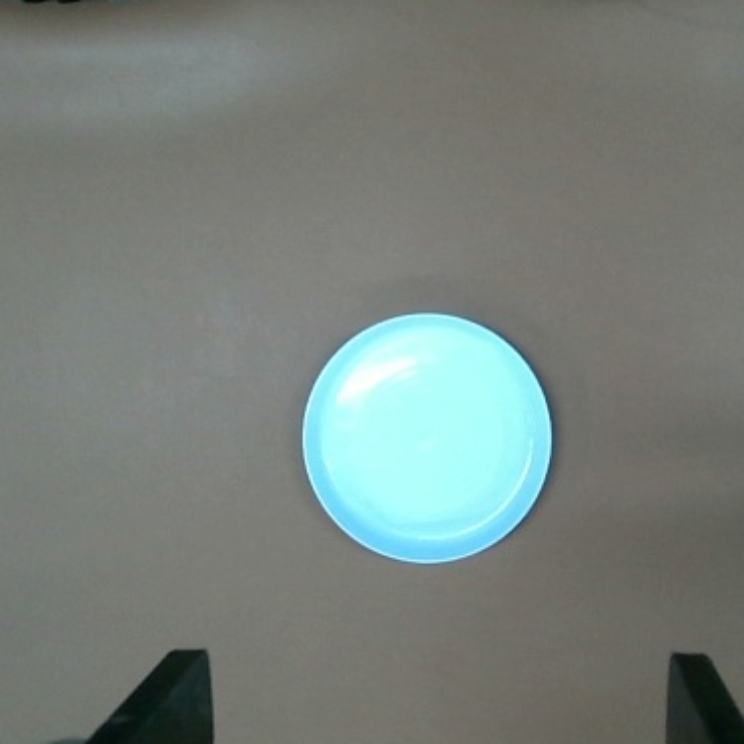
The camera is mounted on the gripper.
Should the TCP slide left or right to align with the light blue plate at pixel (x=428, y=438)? Left
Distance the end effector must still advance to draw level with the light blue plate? 42.8 centimeters
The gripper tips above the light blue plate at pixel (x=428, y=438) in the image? No
